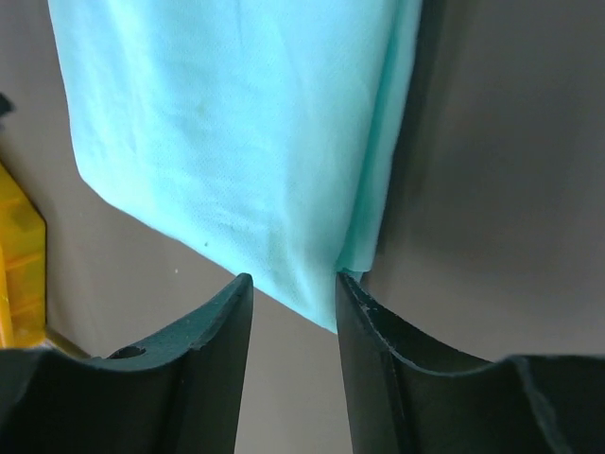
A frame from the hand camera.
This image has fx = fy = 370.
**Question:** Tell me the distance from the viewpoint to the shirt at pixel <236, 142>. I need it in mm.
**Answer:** 161 mm.

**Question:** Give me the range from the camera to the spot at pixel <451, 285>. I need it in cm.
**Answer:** 15.5 cm.

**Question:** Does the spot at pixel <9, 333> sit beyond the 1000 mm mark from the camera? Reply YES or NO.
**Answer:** NO.

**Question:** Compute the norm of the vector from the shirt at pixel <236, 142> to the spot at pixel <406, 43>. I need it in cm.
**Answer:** 7.8 cm.

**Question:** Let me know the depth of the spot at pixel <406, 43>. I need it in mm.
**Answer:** 119 mm.

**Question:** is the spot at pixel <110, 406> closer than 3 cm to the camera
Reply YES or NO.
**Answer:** NO.

